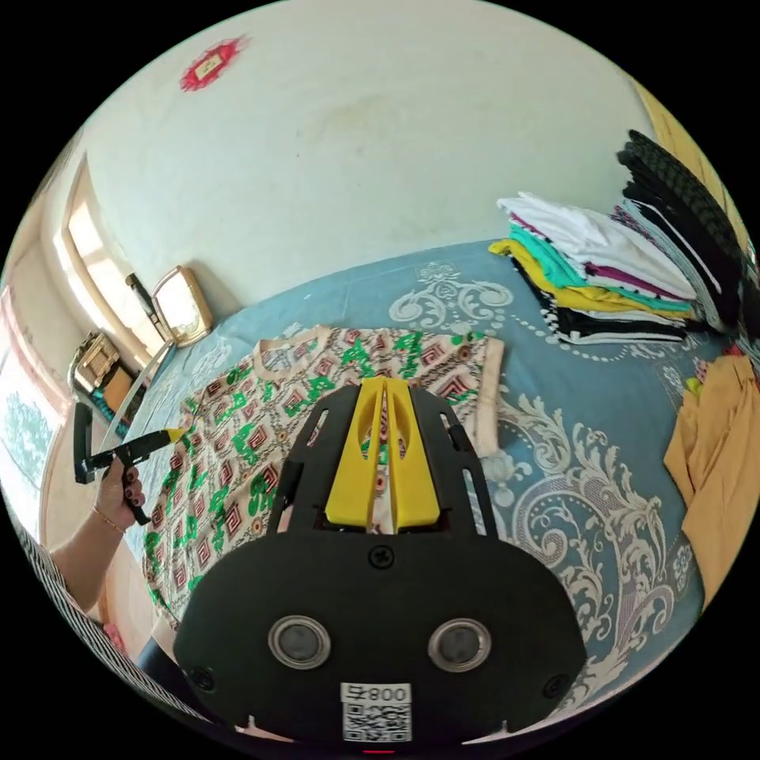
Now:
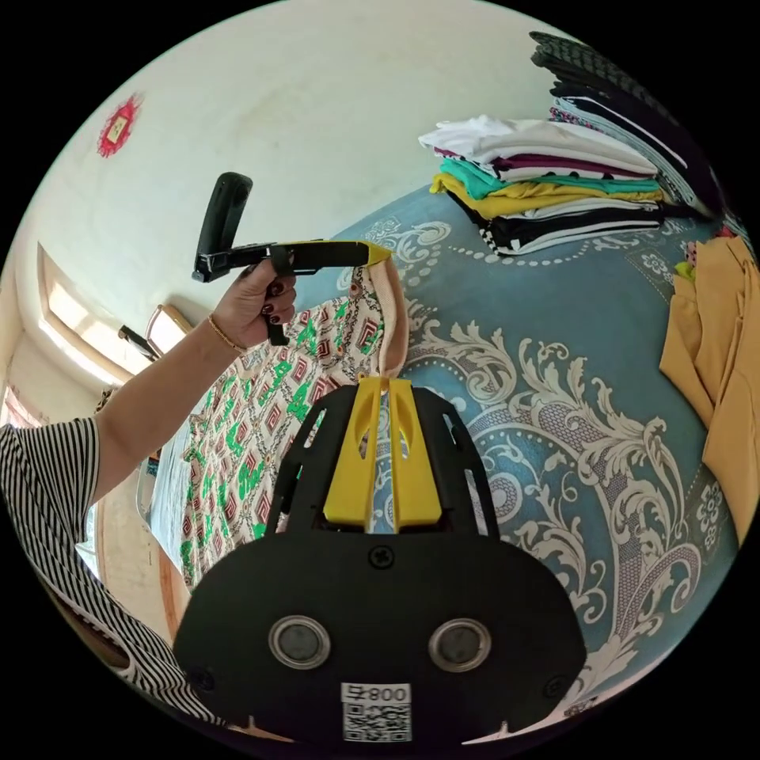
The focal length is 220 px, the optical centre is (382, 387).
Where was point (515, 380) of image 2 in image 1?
[570, 456]
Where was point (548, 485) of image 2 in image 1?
[586, 540]
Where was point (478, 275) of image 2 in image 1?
[540, 353]
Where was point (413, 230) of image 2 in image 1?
[474, 285]
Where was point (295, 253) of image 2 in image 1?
moved
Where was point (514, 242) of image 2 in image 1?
[575, 333]
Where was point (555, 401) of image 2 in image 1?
[595, 477]
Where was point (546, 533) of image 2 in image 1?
[579, 574]
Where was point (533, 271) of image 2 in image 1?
[586, 364]
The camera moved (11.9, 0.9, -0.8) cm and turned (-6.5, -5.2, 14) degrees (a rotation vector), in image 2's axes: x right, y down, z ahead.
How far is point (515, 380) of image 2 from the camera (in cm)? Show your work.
In image 1: (570, 456)
Lens distortion: too large to triangulate
Depth ≈ 18.4 cm
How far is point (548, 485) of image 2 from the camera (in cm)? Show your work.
In image 1: (586, 540)
Lens distortion: too large to triangulate
Depth ≈ 13.3 cm
